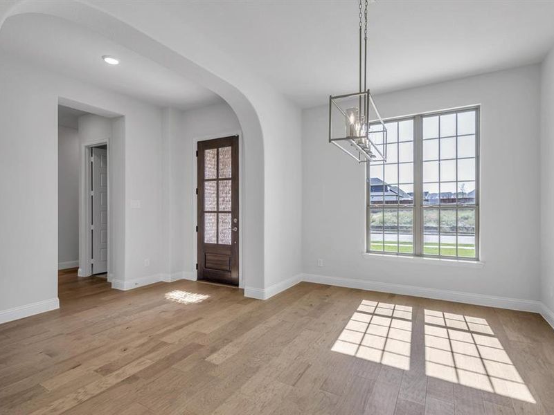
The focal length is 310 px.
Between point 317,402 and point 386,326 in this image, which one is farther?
point 386,326

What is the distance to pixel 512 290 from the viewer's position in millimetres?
3801

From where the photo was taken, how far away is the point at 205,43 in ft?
10.3

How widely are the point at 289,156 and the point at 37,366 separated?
12.5 ft

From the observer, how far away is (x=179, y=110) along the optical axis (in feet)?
17.8

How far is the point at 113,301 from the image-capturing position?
4.12 metres

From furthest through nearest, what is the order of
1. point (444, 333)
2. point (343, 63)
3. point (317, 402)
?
point (343, 63) → point (444, 333) → point (317, 402)

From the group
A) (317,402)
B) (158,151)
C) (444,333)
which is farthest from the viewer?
(158,151)

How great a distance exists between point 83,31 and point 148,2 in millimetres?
900

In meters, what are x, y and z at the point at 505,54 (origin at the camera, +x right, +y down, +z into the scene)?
(2.52, -1.69, 3.43)

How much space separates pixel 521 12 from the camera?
8.93 feet

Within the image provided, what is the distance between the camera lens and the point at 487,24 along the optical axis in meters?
2.89

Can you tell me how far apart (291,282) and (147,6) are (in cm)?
391

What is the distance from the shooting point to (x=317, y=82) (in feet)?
13.9

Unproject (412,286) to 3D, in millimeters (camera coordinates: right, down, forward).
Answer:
(1908, 1107, 4372)

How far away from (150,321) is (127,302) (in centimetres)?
89

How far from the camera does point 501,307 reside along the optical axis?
151 inches

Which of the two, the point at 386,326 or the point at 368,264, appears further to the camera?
the point at 368,264

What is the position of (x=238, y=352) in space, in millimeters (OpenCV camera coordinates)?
(-331, 1253, 2682)

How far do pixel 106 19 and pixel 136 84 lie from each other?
2.08 metres

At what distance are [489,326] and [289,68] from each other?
3672 millimetres

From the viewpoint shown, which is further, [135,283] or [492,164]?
[135,283]

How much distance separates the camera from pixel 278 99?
4.59 metres
